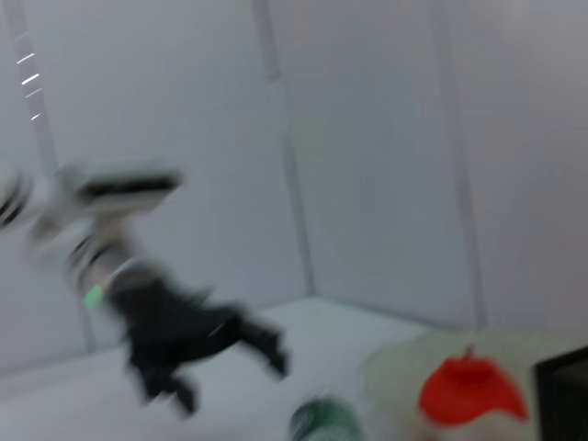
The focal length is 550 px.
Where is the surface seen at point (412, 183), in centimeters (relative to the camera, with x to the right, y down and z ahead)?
(15.9, -5.5, 78.7)

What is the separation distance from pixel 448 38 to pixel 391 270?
14.01 inches

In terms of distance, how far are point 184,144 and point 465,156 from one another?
0.465 m

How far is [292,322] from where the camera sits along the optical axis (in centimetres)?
89.7

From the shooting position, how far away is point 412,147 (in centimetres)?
77.3

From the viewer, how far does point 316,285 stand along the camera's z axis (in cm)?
105.6

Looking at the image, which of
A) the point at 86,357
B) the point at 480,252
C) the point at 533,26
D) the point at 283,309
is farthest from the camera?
the point at 283,309

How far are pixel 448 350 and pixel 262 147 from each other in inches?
21.63

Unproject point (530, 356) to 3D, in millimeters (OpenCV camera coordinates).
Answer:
(225, 132, 549)

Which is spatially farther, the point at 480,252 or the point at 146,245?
the point at 146,245

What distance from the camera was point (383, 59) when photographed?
781mm

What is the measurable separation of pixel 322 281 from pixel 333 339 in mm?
260

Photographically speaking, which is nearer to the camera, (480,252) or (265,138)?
(480,252)

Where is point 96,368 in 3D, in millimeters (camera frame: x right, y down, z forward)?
(-281, 204, 777)

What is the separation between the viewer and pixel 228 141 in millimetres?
970

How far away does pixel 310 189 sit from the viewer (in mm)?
1003

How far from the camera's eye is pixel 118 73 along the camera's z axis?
874mm

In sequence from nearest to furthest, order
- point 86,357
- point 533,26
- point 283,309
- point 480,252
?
1. point 533,26
2. point 480,252
3. point 86,357
4. point 283,309

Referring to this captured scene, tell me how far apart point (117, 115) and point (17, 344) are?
1.224 ft

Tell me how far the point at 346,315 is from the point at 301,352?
0.566 ft

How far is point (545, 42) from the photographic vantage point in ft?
1.900

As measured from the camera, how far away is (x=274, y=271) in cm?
103.0
